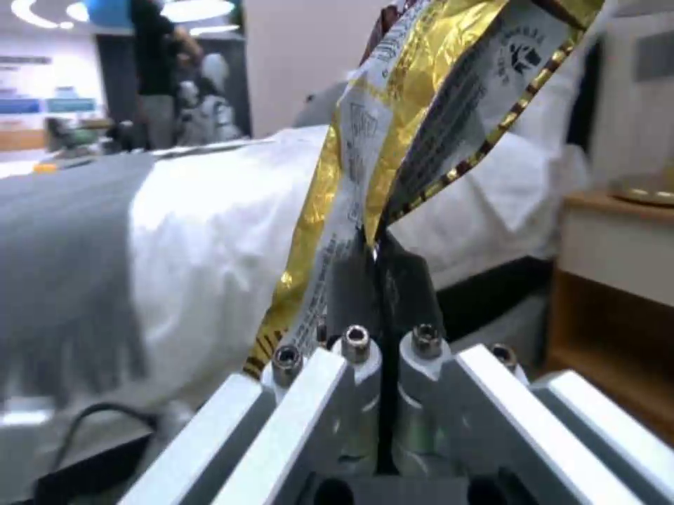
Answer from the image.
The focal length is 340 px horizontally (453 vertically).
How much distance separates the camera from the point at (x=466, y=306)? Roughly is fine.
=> 89 cm
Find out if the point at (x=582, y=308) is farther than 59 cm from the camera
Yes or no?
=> yes
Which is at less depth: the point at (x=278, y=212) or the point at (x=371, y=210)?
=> the point at (x=371, y=210)
